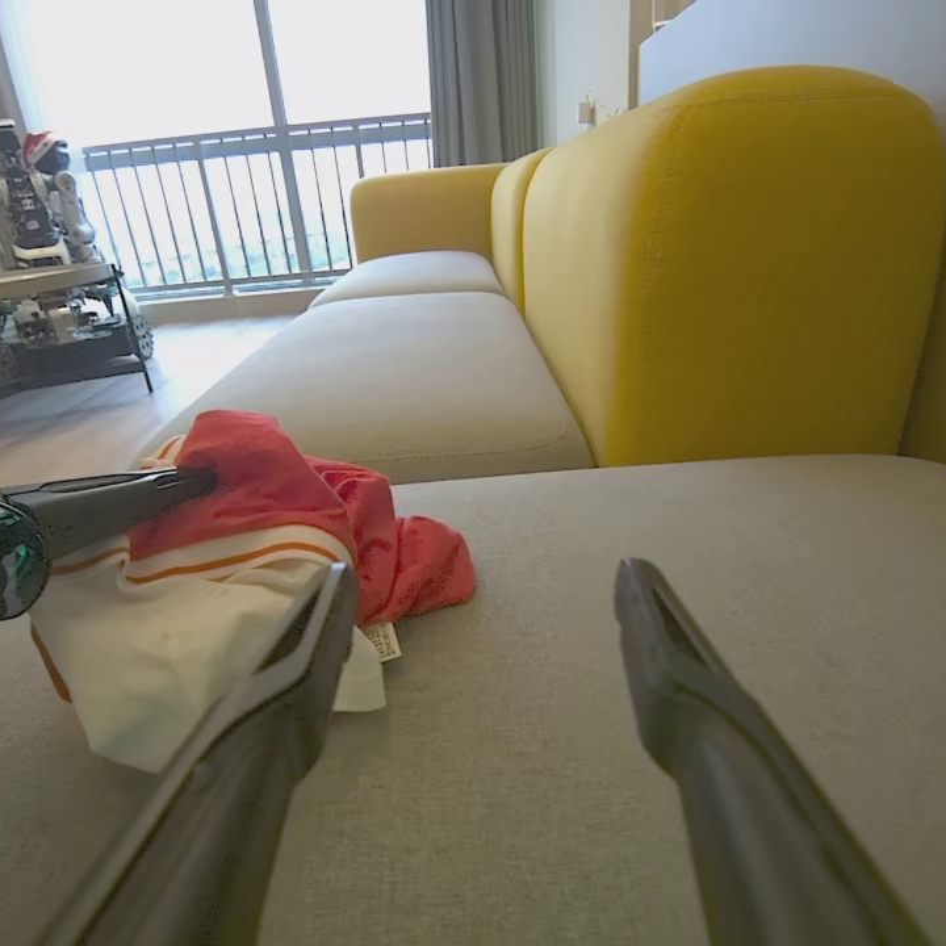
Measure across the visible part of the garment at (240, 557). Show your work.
Real size ≈ 17.4 cm
Edge pixels: (47, 665), (384, 478)
Size in the image = √((384 - 47)² + (665 - 478)²) = 385 px
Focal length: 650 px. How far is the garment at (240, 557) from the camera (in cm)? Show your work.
Distance from the camera = focal length · real size / size in the image = 650 · 17.4 / 385 = 29.4 cm
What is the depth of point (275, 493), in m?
0.31
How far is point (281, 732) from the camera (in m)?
0.08
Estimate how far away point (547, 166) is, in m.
1.31
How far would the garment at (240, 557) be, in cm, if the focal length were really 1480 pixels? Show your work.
Distance from the camera = focal length · real size / size in the image = 1480 · 17.4 / 385 = 66.9 cm
